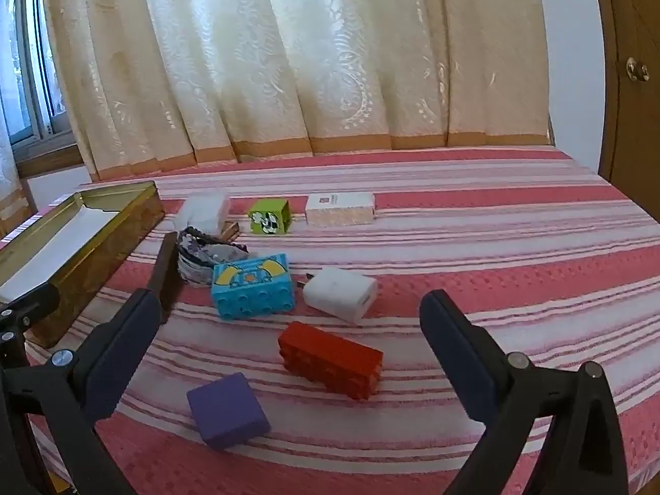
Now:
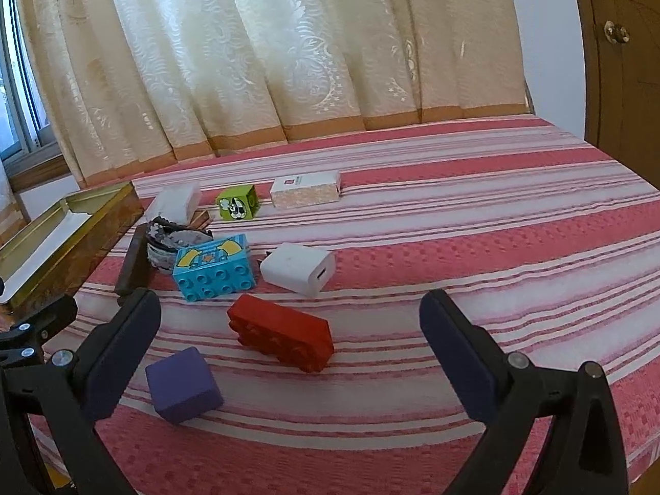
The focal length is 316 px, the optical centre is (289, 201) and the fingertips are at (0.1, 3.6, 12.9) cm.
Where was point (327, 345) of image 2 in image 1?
[375, 374]
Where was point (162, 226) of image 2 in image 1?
[195, 237]
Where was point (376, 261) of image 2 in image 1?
[415, 289]
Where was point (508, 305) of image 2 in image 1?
[536, 339]
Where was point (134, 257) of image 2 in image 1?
[165, 268]
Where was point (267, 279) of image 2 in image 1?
[309, 302]
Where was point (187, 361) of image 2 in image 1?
[233, 387]
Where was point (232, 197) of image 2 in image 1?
[265, 211]
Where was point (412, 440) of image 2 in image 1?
[454, 463]
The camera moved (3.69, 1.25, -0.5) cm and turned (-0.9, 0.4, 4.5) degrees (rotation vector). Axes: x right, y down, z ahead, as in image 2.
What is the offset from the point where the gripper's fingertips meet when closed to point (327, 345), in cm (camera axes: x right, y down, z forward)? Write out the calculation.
In image 1: (375, 374)
Lens distortion: too large to triangulate
Estimated depth ≈ 16.6 cm
Right of the camera ≈ 2.2 cm
Down from the camera ≈ 8.3 cm
Offset = (right, down, depth) - fingertips = (2.2, 8.3, 16.6) - (0.1, 3.6, 12.9) = (2.1, 4.7, 3.7) cm
Between the fingers? no
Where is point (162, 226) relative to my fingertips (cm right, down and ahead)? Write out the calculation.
In image 1: (195, 237)
Lens distortion: too large to triangulate
Estimated depth ≈ 29.7 cm
Right of the camera ≈ -12.7 cm
Down from the camera ≈ 2.5 cm
Offset = (right, down, depth) - fingertips = (-12.7, 2.5, 29.7) - (0.1, 3.6, 12.9) = (-12.8, -1.1, 16.8) cm
Between the fingers? no
